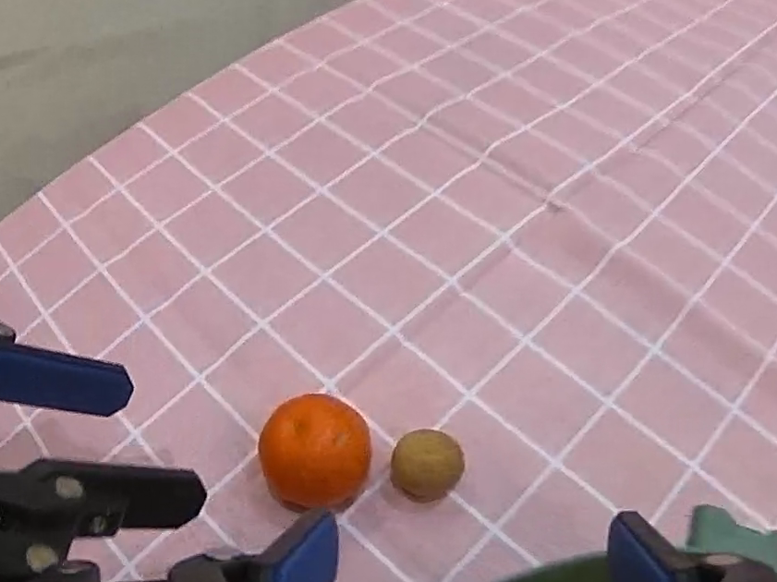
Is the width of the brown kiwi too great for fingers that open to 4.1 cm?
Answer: no
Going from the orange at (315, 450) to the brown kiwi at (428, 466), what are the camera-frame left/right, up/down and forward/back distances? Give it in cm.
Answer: right by 3.9; down by 0.7; forward by 1.4
